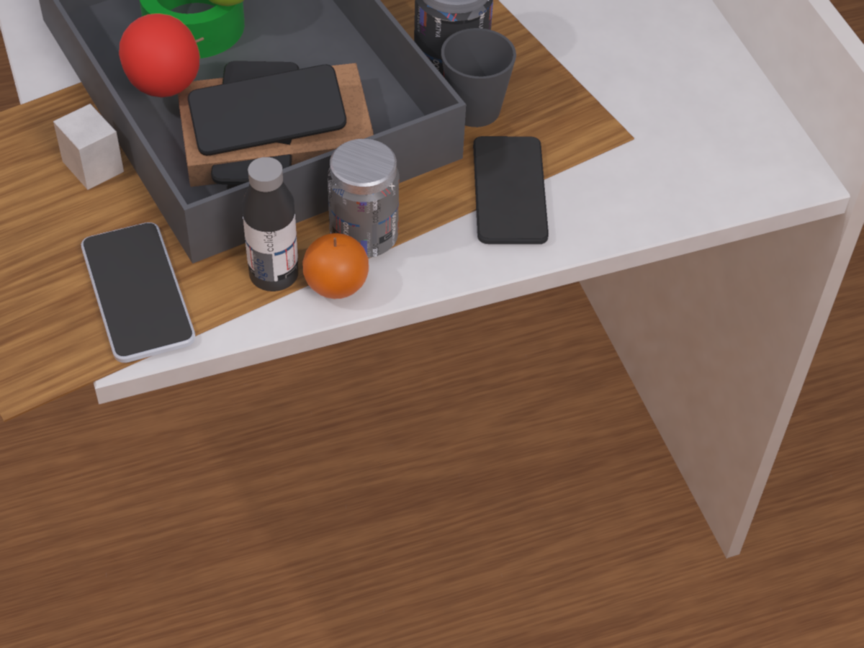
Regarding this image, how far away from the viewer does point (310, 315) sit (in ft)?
4.621

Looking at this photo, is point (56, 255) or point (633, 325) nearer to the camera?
point (56, 255)

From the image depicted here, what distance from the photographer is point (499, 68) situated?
5.126ft

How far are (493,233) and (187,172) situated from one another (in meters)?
0.315

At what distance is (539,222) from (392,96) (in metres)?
0.234

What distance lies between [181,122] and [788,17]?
0.637 meters

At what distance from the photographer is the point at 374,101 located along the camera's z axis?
5.193 feet

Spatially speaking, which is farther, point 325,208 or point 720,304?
point 720,304

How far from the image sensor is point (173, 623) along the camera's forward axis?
6.546 ft

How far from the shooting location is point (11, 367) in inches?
53.46

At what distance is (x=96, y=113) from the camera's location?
1483mm

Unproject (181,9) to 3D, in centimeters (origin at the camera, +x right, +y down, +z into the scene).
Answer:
(-27.8, -34.8, 166.5)

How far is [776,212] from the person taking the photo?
1507 millimetres

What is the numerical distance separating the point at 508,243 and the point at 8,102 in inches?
56.17

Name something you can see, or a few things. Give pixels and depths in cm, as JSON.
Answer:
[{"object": "phone", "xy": [266, 109], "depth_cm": 149.2}, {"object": "bottle", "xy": [270, 227], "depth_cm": 135.1}]

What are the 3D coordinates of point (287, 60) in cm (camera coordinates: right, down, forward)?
(-15.5, -28.3, 161.8)

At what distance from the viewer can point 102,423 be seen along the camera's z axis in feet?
7.190

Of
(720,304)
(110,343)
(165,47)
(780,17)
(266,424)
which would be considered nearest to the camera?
(110,343)
